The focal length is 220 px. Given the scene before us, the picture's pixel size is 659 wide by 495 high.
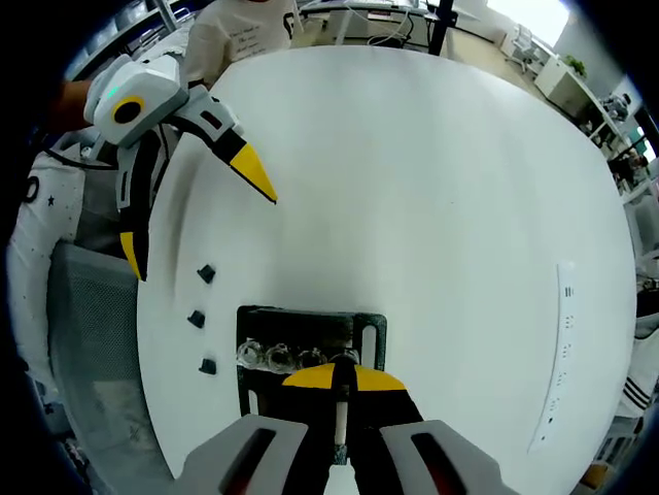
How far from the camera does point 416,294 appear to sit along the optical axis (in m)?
0.191

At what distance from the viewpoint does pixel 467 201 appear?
20.6cm

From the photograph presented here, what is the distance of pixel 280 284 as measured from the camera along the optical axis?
0.652ft

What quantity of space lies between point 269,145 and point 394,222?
0.575 ft

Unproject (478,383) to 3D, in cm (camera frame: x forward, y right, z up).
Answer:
(16.9, 14.7, -12.8)

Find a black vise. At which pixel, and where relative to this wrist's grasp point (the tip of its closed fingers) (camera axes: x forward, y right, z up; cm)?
(310, 319), offset (2.5, -2.4, 2.1)

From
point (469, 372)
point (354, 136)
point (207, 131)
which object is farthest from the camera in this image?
point (354, 136)

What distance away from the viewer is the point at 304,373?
93 mm

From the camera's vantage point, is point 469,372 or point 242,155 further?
point 469,372

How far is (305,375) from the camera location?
9.1 centimetres

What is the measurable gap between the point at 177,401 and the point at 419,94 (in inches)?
21.43

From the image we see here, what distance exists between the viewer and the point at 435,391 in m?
0.172

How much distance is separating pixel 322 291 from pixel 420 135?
21.8cm

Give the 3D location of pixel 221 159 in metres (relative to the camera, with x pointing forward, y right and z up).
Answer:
(0.135, -0.088, 0.077)

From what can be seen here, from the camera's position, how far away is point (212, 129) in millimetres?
125

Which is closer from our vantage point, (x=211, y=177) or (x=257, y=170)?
(x=257, y=170)

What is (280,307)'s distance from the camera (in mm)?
195

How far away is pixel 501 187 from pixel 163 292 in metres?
0.442

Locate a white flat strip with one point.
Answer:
(561,361)
